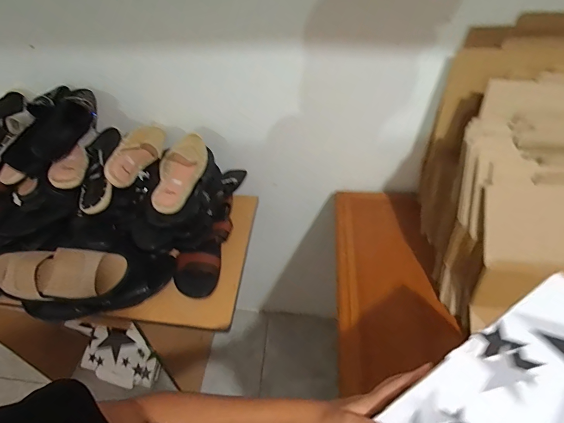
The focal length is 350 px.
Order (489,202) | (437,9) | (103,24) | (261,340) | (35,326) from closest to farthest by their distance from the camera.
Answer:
(489,202)
(437,9)
(103,24)
(35,326)
(261,340)

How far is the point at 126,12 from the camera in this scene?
0.948 meters

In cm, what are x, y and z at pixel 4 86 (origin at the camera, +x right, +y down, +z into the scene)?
(-69.5, -31.4, 82.7)

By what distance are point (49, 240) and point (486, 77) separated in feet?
3.358

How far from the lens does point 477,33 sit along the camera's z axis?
0.685 m

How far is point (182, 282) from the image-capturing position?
0.770 m

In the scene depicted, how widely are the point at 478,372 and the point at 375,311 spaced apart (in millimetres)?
316

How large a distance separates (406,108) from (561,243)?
404mm

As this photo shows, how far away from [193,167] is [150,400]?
497 mm

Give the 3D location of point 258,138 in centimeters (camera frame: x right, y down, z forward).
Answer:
(-6.3, -19.4, 93.1)

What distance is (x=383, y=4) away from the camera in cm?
68.7

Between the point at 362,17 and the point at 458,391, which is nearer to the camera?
the point at 458,391

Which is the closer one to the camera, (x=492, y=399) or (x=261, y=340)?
(x=492, y=399)

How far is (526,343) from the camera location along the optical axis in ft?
1.295

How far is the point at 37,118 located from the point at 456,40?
34.91 inches

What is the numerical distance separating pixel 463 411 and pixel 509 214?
0.368m

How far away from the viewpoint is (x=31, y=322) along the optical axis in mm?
1087

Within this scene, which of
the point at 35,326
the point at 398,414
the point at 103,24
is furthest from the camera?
the point at 35,326

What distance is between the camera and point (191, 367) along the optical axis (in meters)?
1.245

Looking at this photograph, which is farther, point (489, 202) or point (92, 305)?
point (92, 305)

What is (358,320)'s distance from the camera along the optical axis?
0.699 meters

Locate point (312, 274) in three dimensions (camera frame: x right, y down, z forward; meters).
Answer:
(0.126, 0.265, 1.492)

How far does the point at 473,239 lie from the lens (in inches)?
24.97
